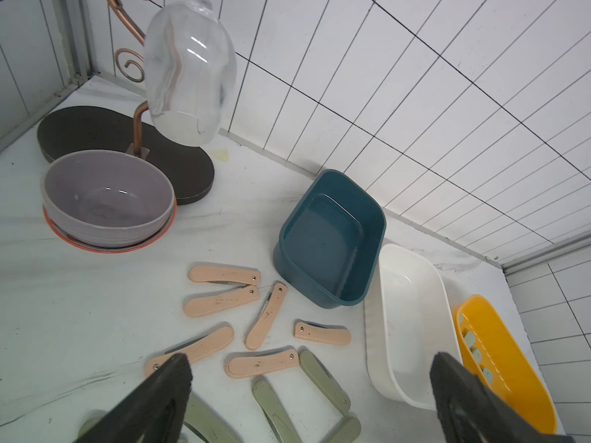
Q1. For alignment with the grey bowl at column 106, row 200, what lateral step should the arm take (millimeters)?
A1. 238 millimeters left

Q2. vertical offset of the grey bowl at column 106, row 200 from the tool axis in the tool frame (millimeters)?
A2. 24 millimeters down

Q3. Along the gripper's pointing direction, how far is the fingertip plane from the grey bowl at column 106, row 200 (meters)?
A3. about 0.216 meters

